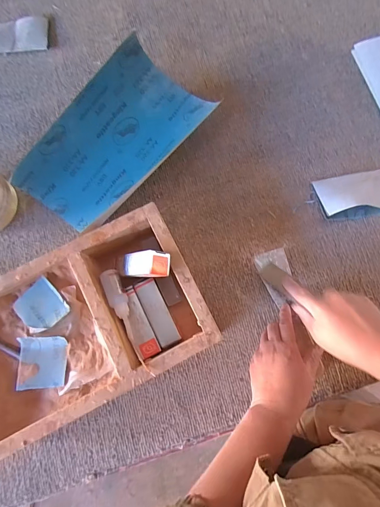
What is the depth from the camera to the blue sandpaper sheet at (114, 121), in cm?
45.2
